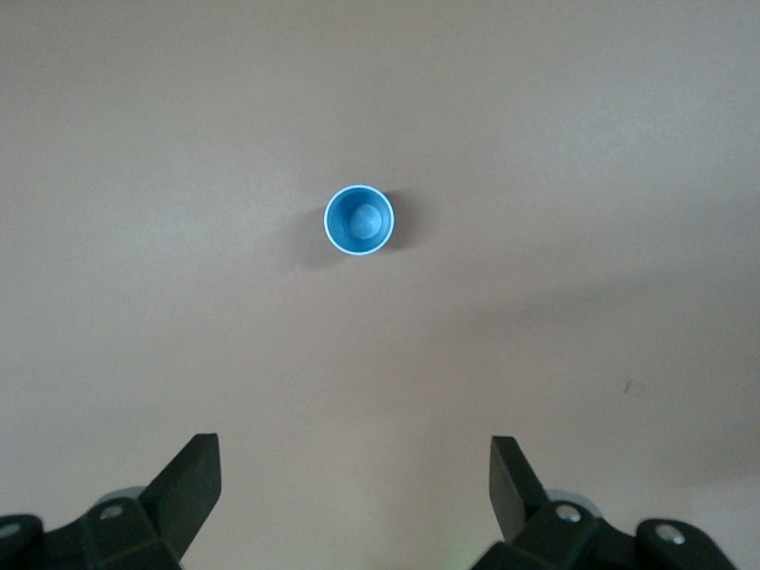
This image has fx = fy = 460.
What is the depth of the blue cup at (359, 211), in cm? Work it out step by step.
Actual size ≈ 8.5 cm
Edge pixels: (359, 185), (359, 254)
Size in the image = 254 − 185 = 69 px
Depth = focal length × actual size / size in the image = 460 × 8.5 / 69 = 56.7 cm
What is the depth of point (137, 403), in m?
0.650
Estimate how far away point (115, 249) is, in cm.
62.2
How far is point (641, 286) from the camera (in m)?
0.630
